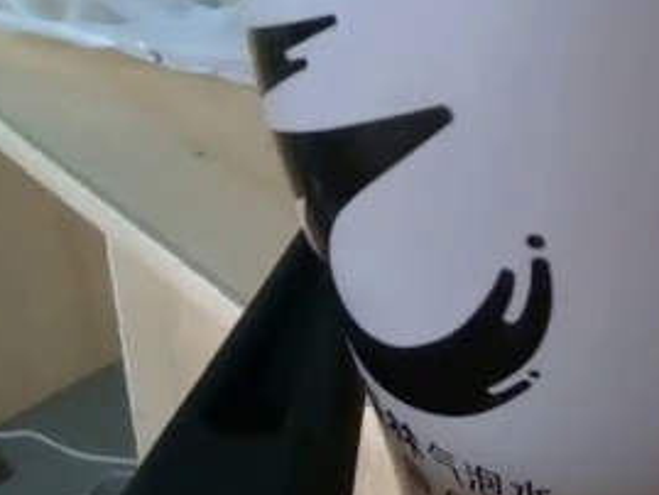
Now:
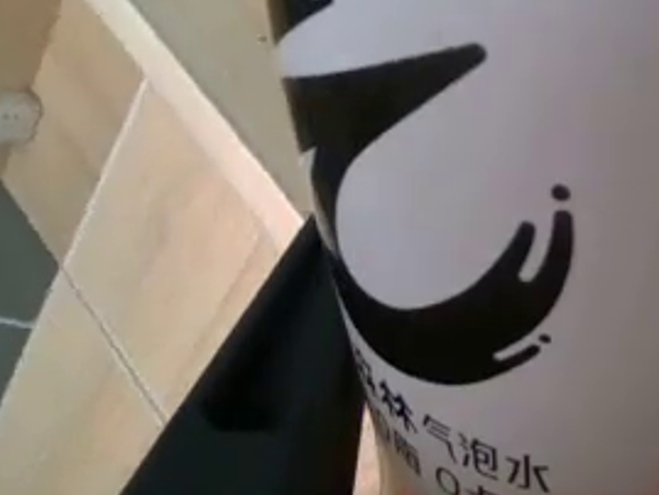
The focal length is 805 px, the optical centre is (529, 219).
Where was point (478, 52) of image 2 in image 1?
moved
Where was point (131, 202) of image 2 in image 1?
[146, 338]
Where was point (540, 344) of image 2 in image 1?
moved
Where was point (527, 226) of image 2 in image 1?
moved
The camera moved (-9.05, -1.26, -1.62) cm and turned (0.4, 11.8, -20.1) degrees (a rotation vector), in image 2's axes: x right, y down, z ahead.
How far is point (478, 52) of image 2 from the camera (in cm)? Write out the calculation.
In image 1: it moved, so can't triangulate
Estimated depth ≈ 6.2 cm
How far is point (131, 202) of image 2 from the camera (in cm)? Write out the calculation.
In image 1: (146, 338)
Lens distortion: small
Corrected for the turn = (146, 338) rotated by (-0.4, -11.8, 20.1) degrees = (-102, 171)
Disparity in x = -102 - 131 = -233 px
Pixels from centre = -102 - 529 = -631 px
Depth = (focal length * move right - pixels from centre * move ahead) / disparity = (805 * (-9.05) - (-631) * (-1.62)) / (-233) = (-7285.25 - 1022.22) / (-233) = -8307.47 / (-233) = 35.7 cm
